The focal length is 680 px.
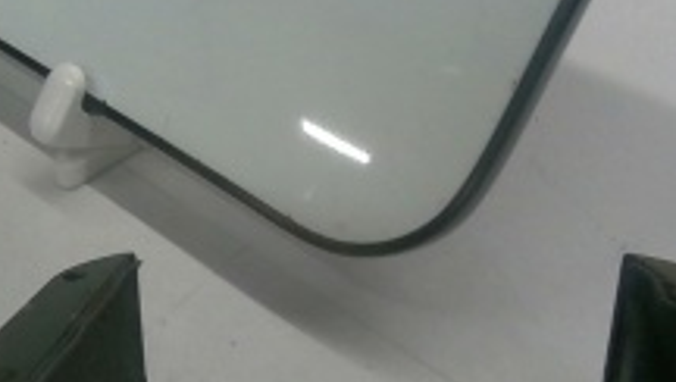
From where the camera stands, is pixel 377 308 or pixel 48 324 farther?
pixel 377 308

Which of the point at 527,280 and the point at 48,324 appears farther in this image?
the point at 527,280

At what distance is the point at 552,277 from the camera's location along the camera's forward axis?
189 mm

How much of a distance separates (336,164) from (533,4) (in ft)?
0.172

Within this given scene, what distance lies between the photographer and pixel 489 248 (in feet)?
0.642

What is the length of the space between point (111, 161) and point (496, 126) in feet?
0.397

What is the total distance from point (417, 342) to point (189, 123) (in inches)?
3.17

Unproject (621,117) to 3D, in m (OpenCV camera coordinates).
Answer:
(0.098, -0.025, 0.243)

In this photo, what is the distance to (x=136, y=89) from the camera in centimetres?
18.3

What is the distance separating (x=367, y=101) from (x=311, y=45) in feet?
0.066

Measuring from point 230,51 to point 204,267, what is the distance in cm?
5.8

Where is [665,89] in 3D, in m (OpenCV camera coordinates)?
(0.119, -0.037, 0.257)

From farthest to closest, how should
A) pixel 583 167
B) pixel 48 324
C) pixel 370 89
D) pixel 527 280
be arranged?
pixel 583 167, pixel 527 280, pixel 370 89, pixel 48 324

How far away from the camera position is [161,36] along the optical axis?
0.181 m

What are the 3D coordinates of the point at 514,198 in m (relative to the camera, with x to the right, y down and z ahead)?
(0.054, 0.003, 0.211)

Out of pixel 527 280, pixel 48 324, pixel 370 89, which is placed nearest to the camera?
pixel 48 324

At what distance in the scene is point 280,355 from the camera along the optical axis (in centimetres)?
16.6

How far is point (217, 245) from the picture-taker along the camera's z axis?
0.191 metres

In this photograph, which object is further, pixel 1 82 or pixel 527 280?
pixel 1 82

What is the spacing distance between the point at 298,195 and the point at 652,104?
0.507 ft

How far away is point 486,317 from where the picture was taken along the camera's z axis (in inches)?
7.01

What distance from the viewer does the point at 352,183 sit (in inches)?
6.09

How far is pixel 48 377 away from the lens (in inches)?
2.61
